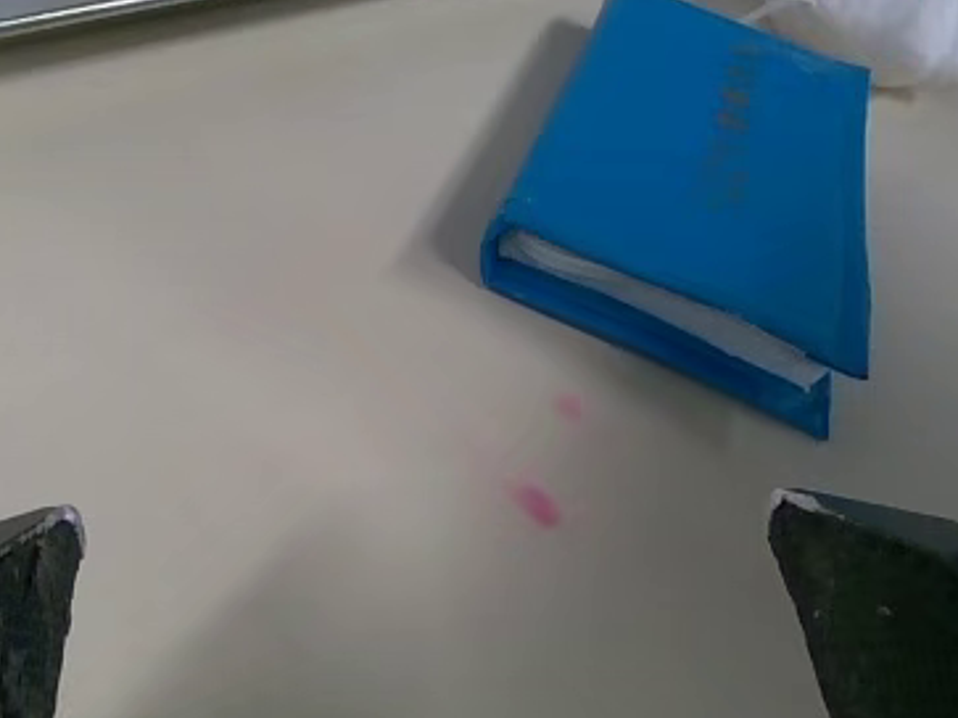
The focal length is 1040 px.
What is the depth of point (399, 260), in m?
0.23
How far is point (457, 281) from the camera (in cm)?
23.1
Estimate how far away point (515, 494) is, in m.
0.19
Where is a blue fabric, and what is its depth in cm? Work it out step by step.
Position in the image: (700, 154)
Opposite edges: (548, 121), (866, 264)
Span in pixels = √((866 - 548)² + (264 - 121)²) = 349 px
Actual span ≈ 8.1 cm
Distance = focal length · actual span / span in pixels = 1040 · 8.1 / 349 = 24.1 cm
